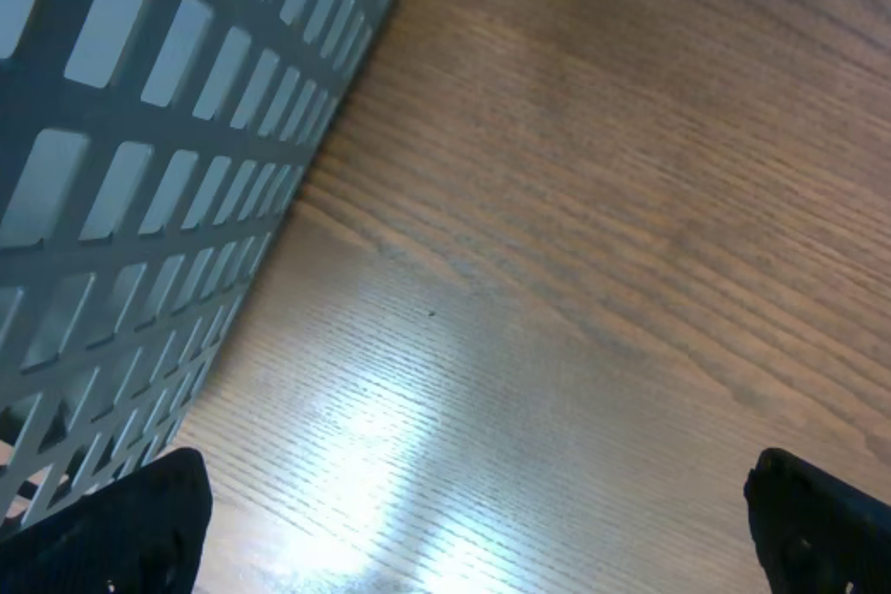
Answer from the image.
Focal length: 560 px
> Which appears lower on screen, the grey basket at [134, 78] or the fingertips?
The fingertips.
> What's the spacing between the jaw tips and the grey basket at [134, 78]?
0.11 m.
